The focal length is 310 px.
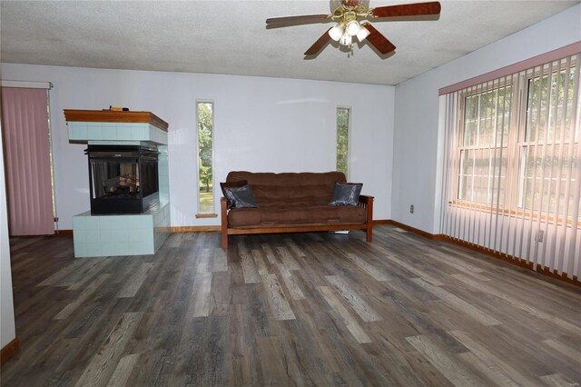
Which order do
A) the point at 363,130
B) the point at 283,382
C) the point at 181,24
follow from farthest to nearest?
the point at 363,130 → the point at 181,24 → the point at 283,382

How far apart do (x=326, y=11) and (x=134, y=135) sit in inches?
100

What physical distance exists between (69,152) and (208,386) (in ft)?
15.3

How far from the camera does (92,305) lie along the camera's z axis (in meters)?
2.43

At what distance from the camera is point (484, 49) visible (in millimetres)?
3775

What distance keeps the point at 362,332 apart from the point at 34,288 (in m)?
2.82

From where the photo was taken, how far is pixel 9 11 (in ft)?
9.60

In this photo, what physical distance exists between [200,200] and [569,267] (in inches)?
187

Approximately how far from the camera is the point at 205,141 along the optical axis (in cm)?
519

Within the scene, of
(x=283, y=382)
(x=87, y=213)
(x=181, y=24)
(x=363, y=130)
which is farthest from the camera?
(x=363, y=130)

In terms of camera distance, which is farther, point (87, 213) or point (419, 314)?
point (87, 213)

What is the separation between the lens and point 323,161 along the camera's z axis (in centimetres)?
559

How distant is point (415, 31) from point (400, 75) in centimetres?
179

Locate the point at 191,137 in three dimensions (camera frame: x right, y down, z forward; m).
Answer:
(-1.62, -0.91, 5.09)

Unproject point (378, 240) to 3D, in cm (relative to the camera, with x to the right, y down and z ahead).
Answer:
(129, 69, 460)

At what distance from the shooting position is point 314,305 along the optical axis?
8.03ft

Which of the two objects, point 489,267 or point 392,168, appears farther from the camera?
point 392,168

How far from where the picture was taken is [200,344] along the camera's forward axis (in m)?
1.91

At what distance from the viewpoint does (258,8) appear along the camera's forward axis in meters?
2.87

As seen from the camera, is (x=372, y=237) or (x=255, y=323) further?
(x=372, y=237)

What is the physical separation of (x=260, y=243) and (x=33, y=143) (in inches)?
144

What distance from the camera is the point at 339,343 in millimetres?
1925

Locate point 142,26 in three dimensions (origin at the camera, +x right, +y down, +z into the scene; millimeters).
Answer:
(-1542, -1731, 3244)
